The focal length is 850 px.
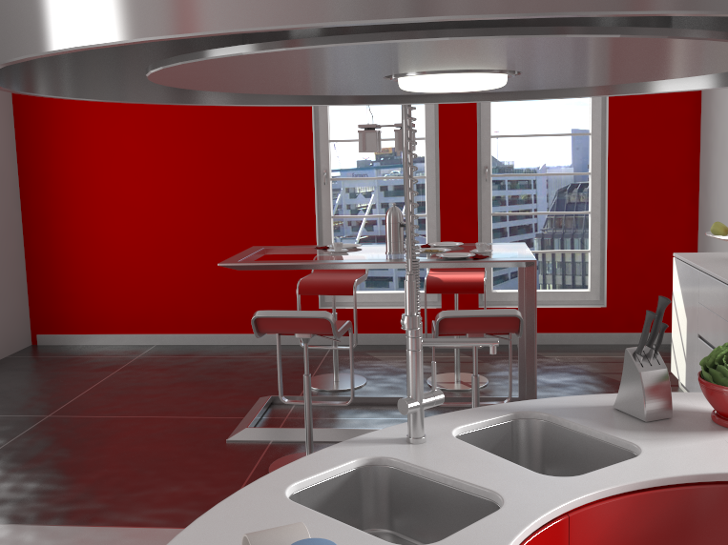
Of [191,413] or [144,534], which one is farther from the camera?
[191,413]

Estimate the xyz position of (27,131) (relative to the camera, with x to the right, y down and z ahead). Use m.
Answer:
(-2.78, -1.16, 7.00)

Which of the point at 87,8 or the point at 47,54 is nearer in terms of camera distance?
the point at 87,8

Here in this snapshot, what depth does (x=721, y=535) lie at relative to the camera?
1.87m

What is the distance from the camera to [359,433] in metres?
4.69

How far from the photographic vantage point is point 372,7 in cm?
31

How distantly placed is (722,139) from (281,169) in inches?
130

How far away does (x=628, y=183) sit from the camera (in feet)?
21.4

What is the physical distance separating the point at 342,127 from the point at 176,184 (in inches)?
56.3

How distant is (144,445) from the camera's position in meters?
4.71

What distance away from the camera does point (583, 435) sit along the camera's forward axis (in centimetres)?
217

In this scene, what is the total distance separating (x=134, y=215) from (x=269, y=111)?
1434mm

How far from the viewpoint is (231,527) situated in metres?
1.65

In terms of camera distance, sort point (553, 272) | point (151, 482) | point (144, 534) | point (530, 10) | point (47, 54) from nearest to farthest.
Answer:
point (530, 10), point (47, 54), point (144, 534), point (151, 482), point (553, 272)

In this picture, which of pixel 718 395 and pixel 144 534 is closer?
pixel 718 395

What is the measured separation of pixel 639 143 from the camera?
255 inches

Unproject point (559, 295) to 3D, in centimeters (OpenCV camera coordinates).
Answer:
(158, 19, 682)

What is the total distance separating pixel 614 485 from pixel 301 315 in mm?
2289

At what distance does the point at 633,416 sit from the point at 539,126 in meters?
4.73

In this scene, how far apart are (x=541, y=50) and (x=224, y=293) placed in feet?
21.9

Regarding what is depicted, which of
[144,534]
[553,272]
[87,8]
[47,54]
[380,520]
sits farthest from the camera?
[553,272]

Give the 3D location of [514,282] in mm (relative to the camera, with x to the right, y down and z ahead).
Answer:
(1224, 81, 6860)

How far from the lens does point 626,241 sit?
659 cm
